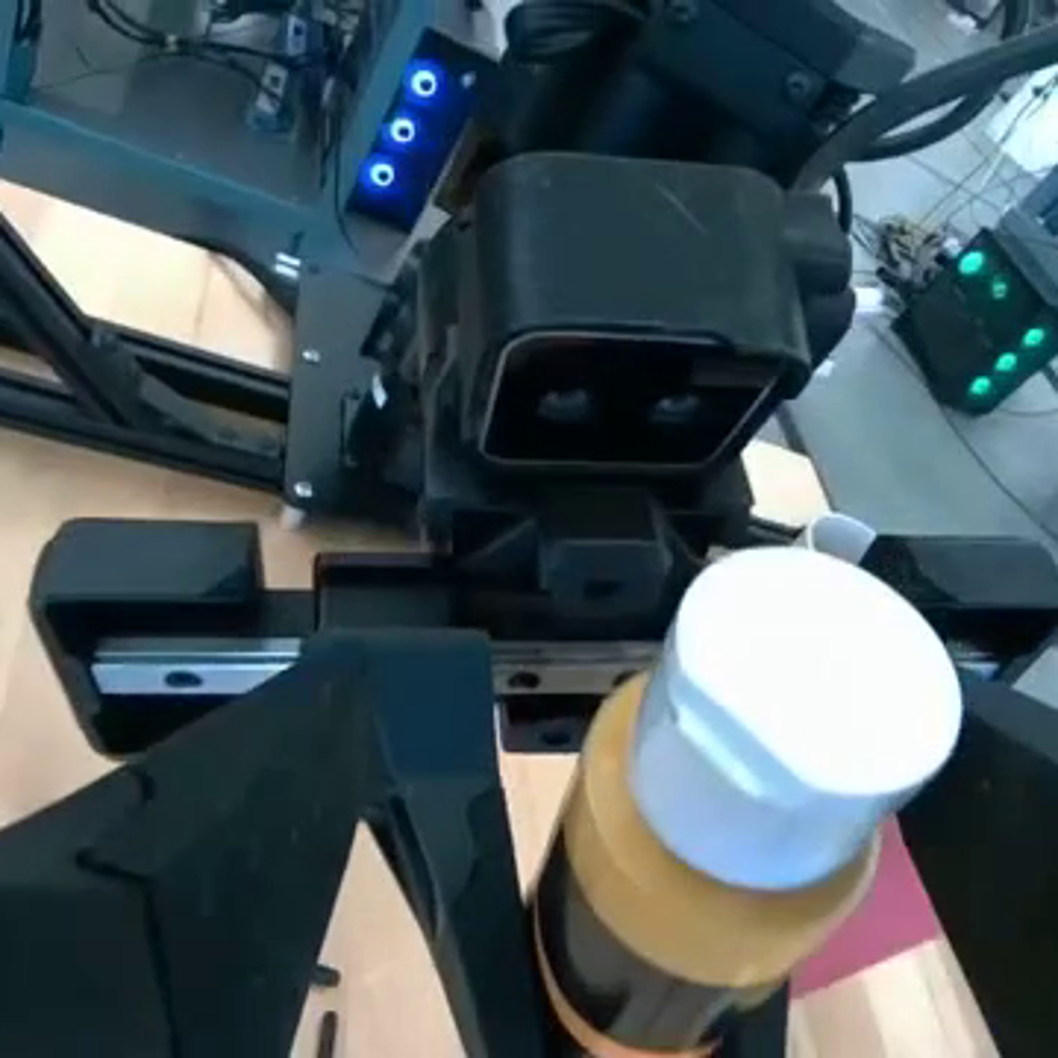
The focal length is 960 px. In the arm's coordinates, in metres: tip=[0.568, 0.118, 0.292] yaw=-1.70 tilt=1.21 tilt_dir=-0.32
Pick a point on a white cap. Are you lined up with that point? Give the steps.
White cap: pixel (800, 721)
Going straight down, the gripper lands at: (474, 852)
Offset right in the image ≈ -0.001 m
Offset up in the image ≈ -0.021 m, after correcting for the viewing angle (in raw pixels, the point is above the landing spot)
Image right, in the arm's axes = (cos(yaw), sin(yaw)) = (cos(-1.70), sin(-1.70)) = (-0.129, -0.992)
Image up, in the arm's axes = (-sin(yaw), cos(yaw)) = (0.992, -0.129)
Move = offset right · image right + offset up · image up = -0.001 · (-0.129, -0.992) + (-0.021) · (0.992, -0.129) = (-0.021, 0.004) m
Target = tip + move = (0.568, 0.118) + (-0.021, 0.004) = (0.547, 0.122) m
Distance to move = √((-0.021)² + 0.004²) = 0.021 m
Lined up (within 0.02 m)? 0.021 ≥ 0.02, so no
